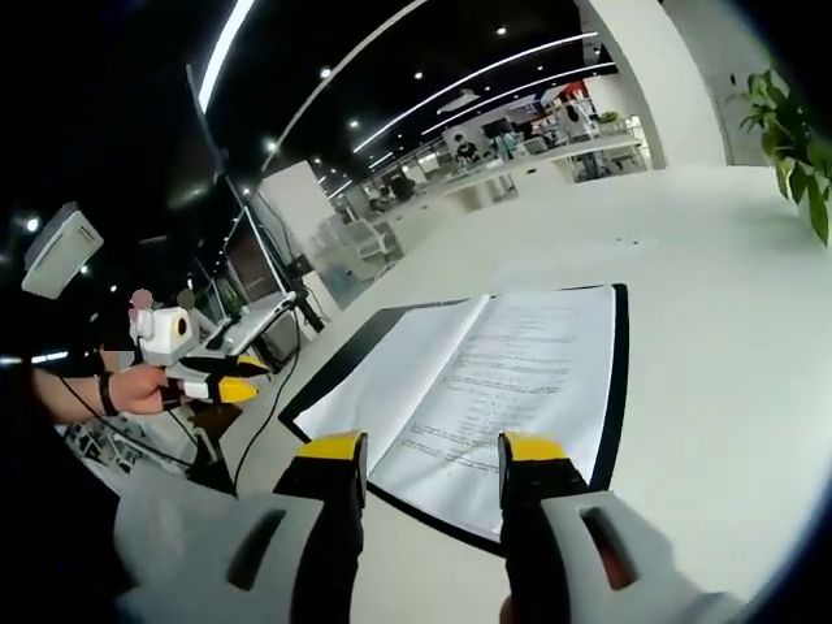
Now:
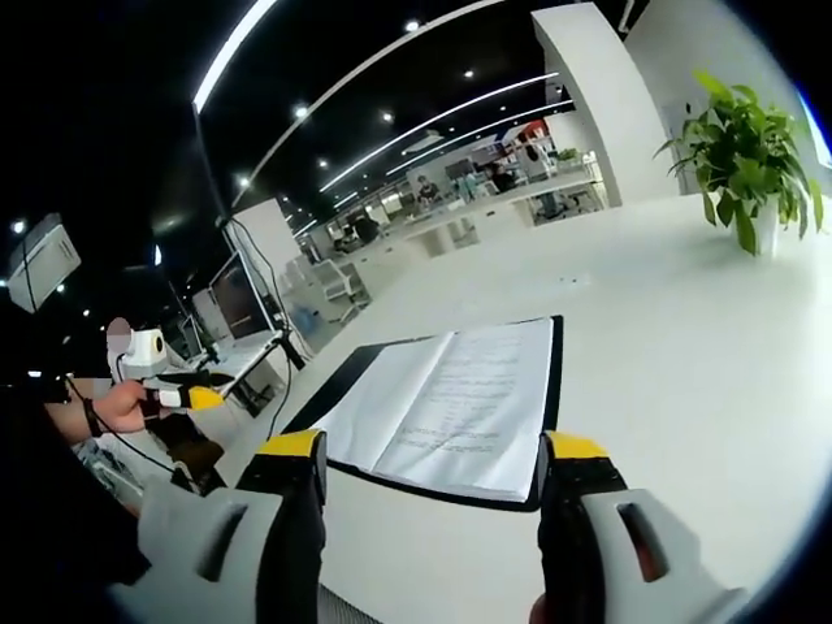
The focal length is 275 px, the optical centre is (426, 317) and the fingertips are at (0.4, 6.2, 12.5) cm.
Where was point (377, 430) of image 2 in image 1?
[382, 422]
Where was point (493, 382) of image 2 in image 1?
[537, 369]
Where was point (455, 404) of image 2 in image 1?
[483, 398]
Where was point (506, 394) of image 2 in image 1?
[554, 387]
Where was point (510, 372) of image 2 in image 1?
[561, 355]
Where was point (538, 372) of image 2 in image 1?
[599, 354]
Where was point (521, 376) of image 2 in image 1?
[576, 360]
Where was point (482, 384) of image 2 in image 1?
[523, 370]
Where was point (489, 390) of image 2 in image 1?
[531, 380]
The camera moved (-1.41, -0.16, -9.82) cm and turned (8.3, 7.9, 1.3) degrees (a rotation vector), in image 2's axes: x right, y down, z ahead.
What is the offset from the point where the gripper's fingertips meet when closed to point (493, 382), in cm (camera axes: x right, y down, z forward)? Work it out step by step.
Match in image 1: (537, 369)
Lens distortion: small
Without the rotation = (537, 369) rotated by (-8.3, -7.9, -1.3) degrees = (500, 406)
Shift in y = 406 - 382 = 24 px
Pixels from centre = 406 - 317 = 89 px
Depth = (focal length × move down - pixels from centre × move ahead) / shift = (275 × (-0.16) - 89 × (-9.82)) / 24 = (-44 - (-873.98)) / 24 = 829.98 / 24 = 34.6 cm
Right of the camera ≈ 8.8 cm
Down from the camera ≈ 8.5 cm
From the fingertips = (right, down, depth) - fingertips = (8.8, 8.5, 34.6) - (0.4, 6.2, 12.5) = (8.4, 2.3, 22.1) cm
Is that point where the fingertips would close? no
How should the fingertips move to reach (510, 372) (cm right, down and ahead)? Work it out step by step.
Match in image 1: (561, 355)
Lens distortion: small
Without the rotation = (561, 355) rotated by (-8.3, -7.9, -1.3) degrees = (521, 391)
Shift in y = 391 - 372 = 19 px
Pixels from centre = 391 - 317 = 74 px
Depth = (focal length × move down - pixels from centre × move ahead) / shift = (275 × (-0.16) - 74 × (-9.82)) / 19 = (-44 - (-726.68)) / 19 = 682.68 / 19 = 35.9 cm
Right of the camera ≈ 11.4 cm
Down from the camera ≈ 7.5 cm
From the fingertips = (right, down, depth) - fingertips = (11.4, 7.5, 35.9) - (0.4, 6.2, 12.5) = (11.0, 1.3, 23.4) cm
Is that point where the fingertips would close? no
